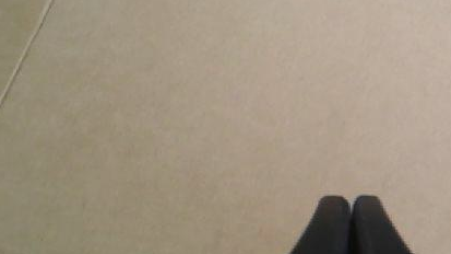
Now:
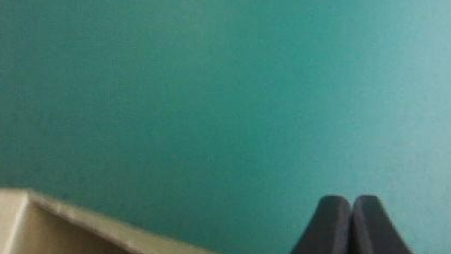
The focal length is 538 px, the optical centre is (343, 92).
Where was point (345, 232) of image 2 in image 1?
on the gripper
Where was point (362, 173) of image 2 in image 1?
out of view
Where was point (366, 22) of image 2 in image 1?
out of view
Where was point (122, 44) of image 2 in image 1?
out of view
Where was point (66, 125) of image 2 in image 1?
out of view
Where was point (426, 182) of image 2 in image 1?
out of view
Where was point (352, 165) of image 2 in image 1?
out of view
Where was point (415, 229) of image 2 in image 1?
out of view
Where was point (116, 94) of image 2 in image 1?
out of view
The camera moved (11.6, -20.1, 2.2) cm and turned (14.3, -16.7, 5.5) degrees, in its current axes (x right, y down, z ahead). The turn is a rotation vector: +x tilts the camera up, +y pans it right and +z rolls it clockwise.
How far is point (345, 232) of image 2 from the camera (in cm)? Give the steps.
Same point in image 1: it moves with the camera, so can't triangulate
Depth by eye ≈ 10.0 cm
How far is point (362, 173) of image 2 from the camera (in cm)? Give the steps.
Same point in image 1: out of view, so can't triangulate
Depth by eye ≈ 35.4 cm
